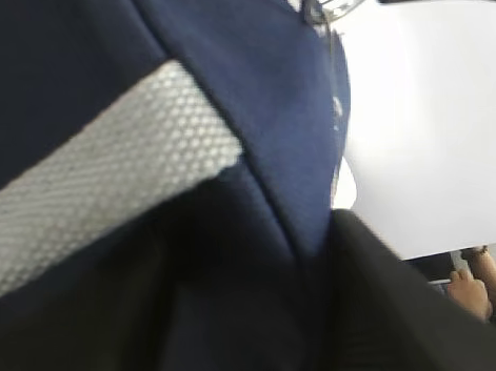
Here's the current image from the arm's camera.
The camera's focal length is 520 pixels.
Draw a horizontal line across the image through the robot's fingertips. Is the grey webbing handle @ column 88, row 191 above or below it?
above

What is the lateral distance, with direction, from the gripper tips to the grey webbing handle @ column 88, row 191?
left by 2.9cm

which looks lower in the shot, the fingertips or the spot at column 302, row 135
the fingertips

